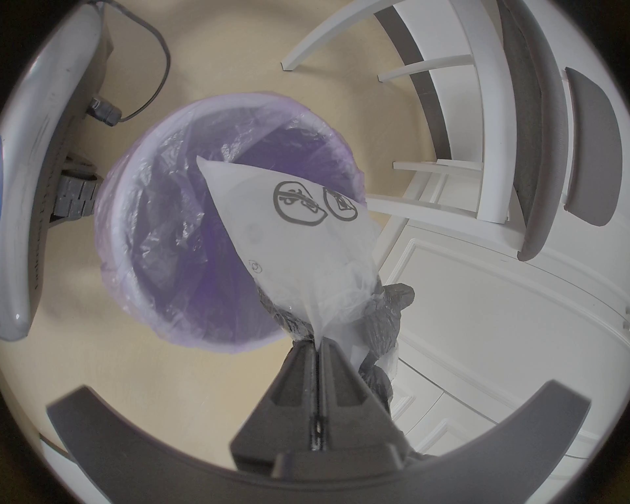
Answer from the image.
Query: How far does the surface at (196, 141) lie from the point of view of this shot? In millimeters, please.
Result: 86 millimeters
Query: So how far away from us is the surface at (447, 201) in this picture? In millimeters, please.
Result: 510 millimeters
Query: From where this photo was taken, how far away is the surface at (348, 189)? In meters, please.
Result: 0.172 meters
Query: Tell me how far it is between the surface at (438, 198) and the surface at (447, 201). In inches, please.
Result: 1.4 inches
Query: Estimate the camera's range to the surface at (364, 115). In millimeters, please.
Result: 437 millimeters
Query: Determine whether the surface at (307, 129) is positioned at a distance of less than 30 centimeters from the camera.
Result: Yes
